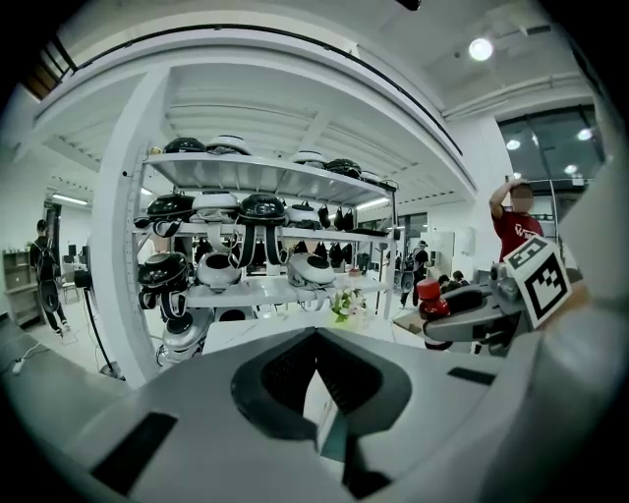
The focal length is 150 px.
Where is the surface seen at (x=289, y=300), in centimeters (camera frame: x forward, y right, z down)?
(94.4, -16.4, 32.5)

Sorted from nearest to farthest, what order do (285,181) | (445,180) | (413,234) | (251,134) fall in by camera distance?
(285,181), (251,134), (445,180), (413,234)

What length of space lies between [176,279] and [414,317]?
340.6 centimetres

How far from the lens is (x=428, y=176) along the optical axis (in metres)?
2.54

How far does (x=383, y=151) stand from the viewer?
2.04 m

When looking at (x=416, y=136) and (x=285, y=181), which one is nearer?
(x=285, y=181)

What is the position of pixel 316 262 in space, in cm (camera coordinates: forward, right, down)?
(114.6, 2.0, 9.2)

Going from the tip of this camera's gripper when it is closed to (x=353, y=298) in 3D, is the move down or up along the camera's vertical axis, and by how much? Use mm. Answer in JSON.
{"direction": "down", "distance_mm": 107}

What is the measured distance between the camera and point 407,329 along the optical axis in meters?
2.07

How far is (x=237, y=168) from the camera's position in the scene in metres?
0.87

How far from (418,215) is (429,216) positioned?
640 millimetres

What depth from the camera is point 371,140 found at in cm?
183.9

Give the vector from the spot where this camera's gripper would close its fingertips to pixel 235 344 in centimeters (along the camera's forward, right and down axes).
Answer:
(28.5, -25.9, 24.4)

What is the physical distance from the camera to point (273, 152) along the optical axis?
87.32 inches

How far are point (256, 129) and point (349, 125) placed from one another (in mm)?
1257

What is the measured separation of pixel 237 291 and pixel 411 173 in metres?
3.38

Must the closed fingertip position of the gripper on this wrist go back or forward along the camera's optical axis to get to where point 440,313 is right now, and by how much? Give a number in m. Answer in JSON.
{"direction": "forward", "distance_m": 0.045}

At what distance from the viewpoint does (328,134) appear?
70.05 inches

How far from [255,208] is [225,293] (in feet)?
1.82

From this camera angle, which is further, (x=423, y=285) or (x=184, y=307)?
(x=184, y=307)

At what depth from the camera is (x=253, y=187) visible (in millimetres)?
1263

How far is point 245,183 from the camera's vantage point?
115.9 centimetres

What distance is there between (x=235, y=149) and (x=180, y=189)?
82.9 centimetres

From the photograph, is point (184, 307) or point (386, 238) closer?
point (184, 307)

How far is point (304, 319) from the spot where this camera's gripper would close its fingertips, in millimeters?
542

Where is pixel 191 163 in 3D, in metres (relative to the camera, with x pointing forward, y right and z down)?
(0.693, -0.771, -0.549)

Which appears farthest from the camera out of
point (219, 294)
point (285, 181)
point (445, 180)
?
point (445, 180)
